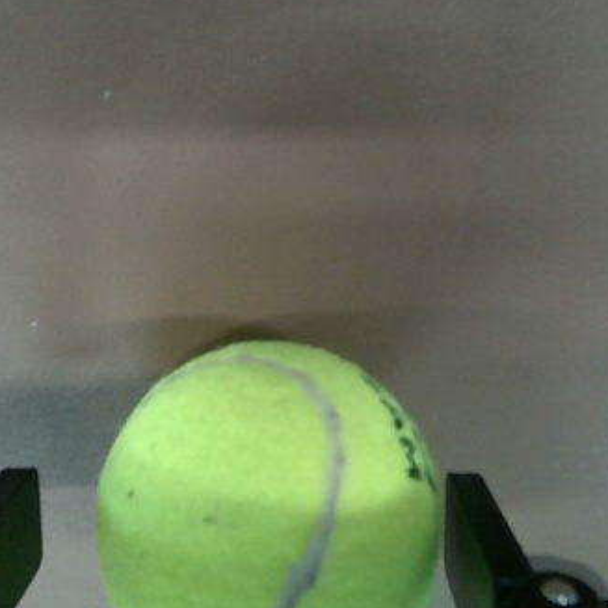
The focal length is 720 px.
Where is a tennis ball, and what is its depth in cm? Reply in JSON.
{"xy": [268, 510], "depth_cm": 12.1}
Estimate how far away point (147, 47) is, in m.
0.125
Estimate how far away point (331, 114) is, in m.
0.136
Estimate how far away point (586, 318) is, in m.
0.171
